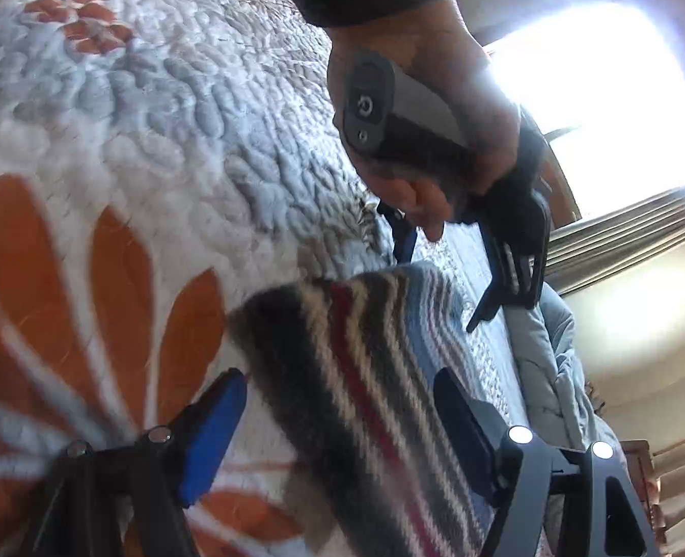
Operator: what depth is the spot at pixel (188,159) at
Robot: around 0.124 m
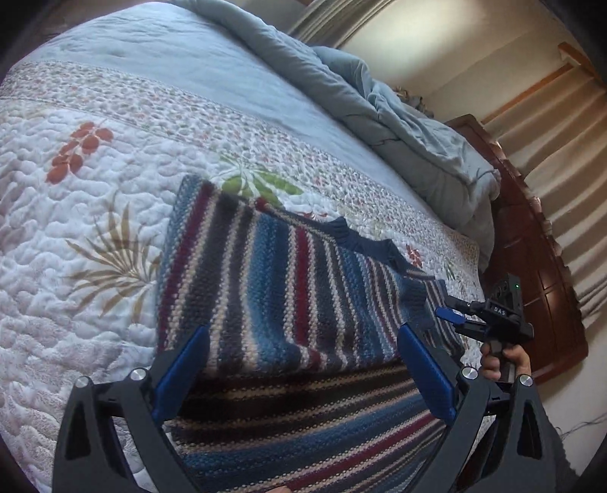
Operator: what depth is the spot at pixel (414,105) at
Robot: around 1.340 m
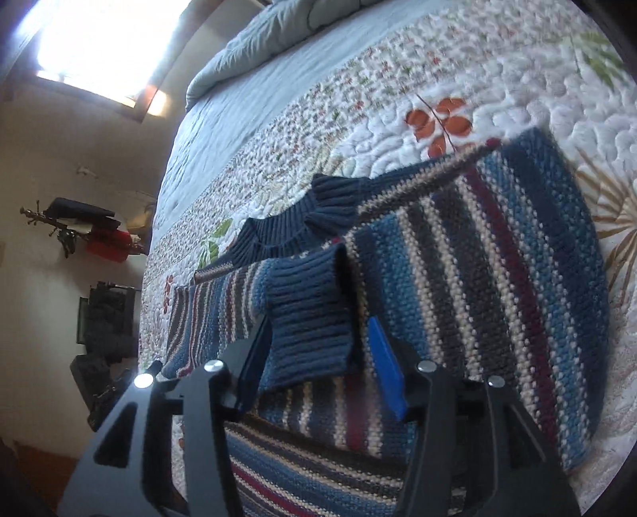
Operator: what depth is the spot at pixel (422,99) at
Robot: around 0.170 m
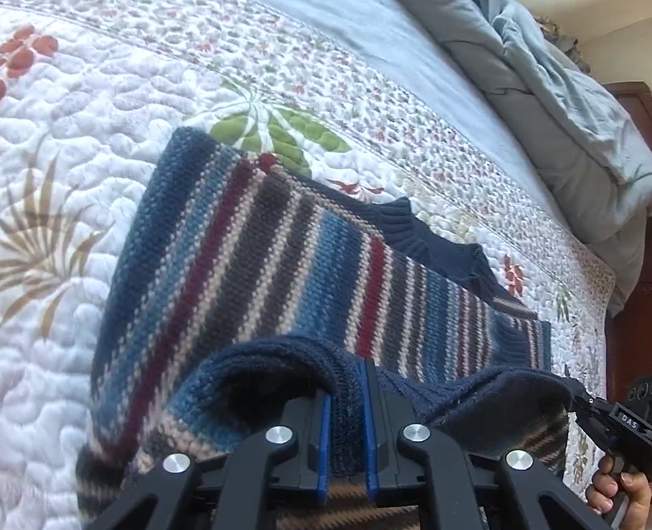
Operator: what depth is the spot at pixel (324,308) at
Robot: around 0.195 m
